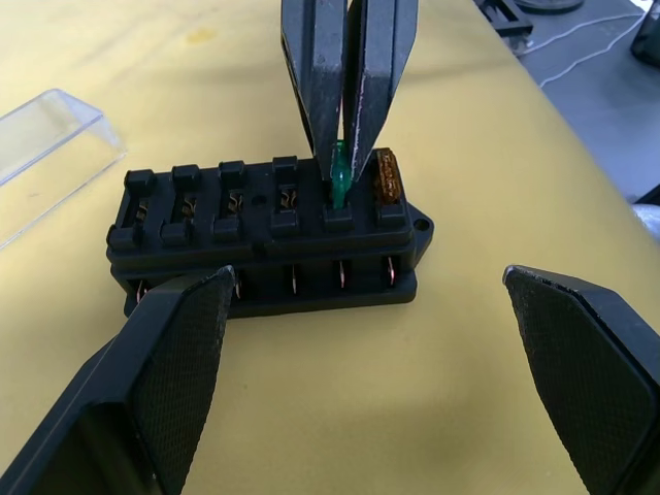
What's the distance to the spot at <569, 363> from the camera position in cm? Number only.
7.5
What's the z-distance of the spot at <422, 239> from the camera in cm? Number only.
13.3
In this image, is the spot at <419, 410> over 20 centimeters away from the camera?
No.
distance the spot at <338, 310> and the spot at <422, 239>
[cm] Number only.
3.6
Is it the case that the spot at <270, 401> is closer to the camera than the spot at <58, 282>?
Yes.
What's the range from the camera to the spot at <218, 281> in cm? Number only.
9.4
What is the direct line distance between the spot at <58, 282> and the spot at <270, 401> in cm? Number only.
9.2
